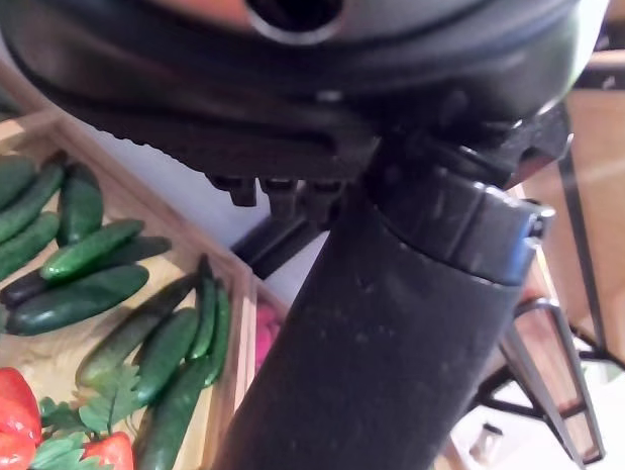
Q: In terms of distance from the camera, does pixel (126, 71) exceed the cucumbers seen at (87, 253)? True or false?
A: false
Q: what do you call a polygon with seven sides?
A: a heptagon
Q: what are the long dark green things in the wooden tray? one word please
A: cucumbers
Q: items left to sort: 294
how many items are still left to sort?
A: there are 294 items left to sort.
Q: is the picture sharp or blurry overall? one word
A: blurry
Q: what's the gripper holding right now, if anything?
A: nothing that i can see
